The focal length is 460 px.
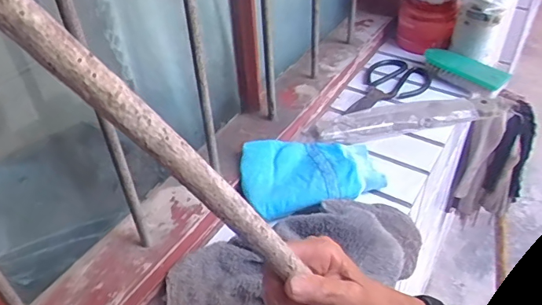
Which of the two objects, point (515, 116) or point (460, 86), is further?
point (515, 116)

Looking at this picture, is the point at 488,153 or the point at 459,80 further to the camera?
the point at 488,153

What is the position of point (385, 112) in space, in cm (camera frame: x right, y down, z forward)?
(17.3, -6.0, 70.0)

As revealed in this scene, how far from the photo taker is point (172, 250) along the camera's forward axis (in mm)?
496

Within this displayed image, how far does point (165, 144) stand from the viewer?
0.230 meters

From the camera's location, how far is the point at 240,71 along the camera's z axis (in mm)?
649

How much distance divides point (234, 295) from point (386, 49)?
0.582 metres

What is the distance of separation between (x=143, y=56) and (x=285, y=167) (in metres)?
0.226

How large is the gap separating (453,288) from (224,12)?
5.600 feet

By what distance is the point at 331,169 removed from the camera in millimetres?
587

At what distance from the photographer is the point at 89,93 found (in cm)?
20.3

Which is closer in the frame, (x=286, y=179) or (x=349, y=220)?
(x=349, y=220)

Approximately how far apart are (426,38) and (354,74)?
15.0 cm

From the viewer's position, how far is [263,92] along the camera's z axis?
65.4 cm

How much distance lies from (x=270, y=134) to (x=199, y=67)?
0.608 feet

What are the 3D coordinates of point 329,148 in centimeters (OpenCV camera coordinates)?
(8.0, -0.5, 63.3)

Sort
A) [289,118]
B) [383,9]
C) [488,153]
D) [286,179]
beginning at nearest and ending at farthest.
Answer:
[286,179] < [289,118] < [383,9] < [488,153]

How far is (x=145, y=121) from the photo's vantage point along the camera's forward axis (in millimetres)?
221

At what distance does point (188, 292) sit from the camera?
0.483 m

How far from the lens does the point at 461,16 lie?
0.768 meters

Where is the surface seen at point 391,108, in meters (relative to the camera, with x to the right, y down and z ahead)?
(0.185, -0.067, 0.712)

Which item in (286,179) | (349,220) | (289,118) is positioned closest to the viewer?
(349,220)

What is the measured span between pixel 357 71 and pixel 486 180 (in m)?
0.476
